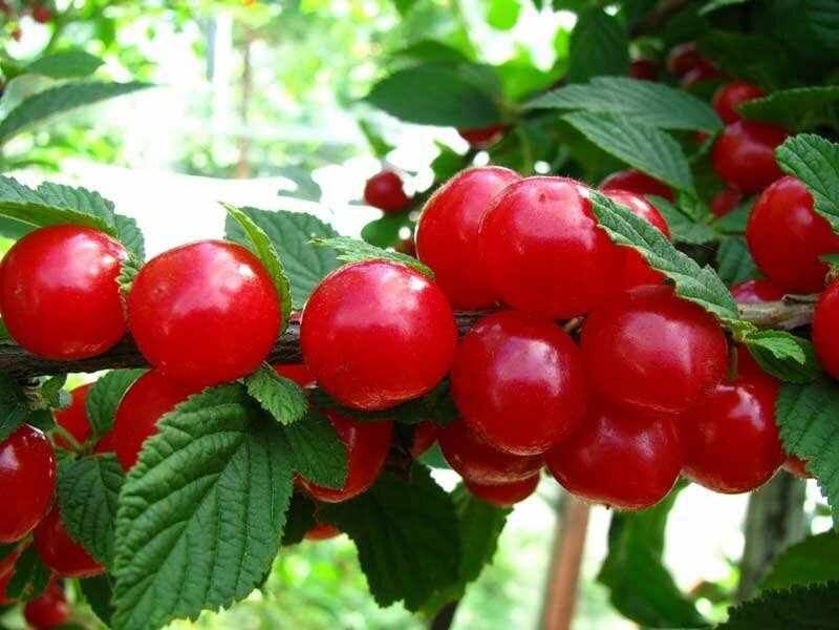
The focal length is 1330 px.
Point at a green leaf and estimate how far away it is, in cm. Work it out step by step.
Location: (635, 102)
Edge pixels: (525, 104), (718, 117)
Size in the image = sqrt((718 - 525)**2 + (117 - 104)**2) = 193 px
Real size ~ 2.7 cm
Distance = focal length * real size / size in the image = 1330 * 2.7 / 193 = 18.6 cm
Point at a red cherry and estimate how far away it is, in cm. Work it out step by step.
Location: (378, 334)
Edge pixels: (300, 334), (455, 334)
Size in the image = 455 - 300 = 155 px
Real size ~ 1.4 cm
Distance = focal length * real size / size in the image = 1330 * 1.4 / 155 = 12.0 cm
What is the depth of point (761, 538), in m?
0.231
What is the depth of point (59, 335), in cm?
12.5
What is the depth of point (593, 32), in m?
0.218
